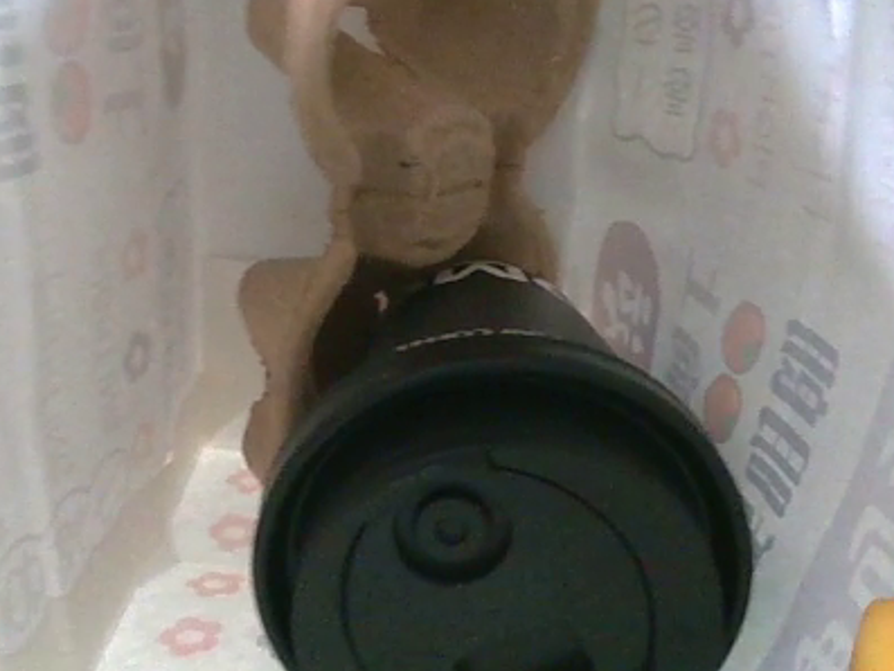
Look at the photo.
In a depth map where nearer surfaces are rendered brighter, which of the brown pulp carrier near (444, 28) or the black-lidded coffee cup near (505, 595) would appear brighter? the black-lidded coffee cup
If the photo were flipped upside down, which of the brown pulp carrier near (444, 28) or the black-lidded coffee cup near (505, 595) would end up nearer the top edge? the black-lidded coffee cup
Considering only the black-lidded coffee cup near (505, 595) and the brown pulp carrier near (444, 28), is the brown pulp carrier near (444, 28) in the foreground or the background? the background
